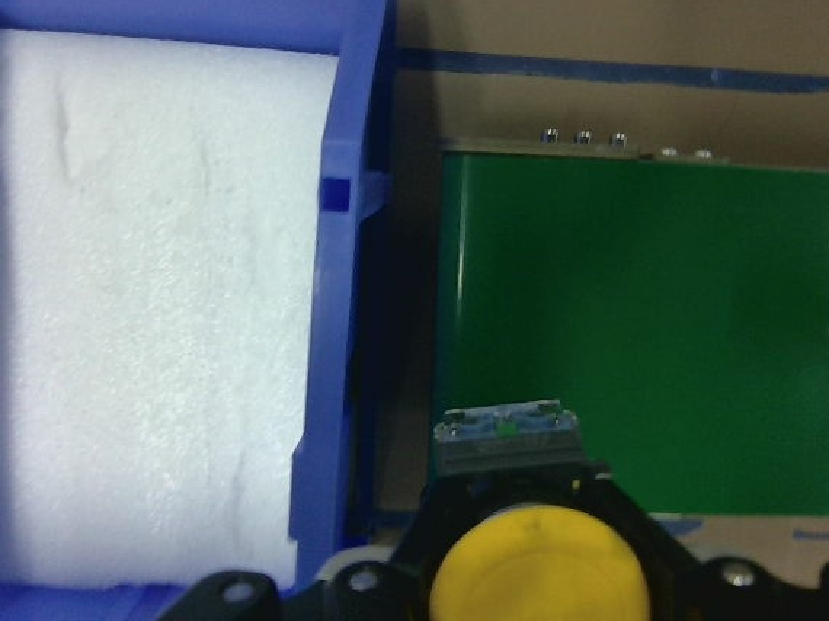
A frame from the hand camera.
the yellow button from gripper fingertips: 1.7 inches
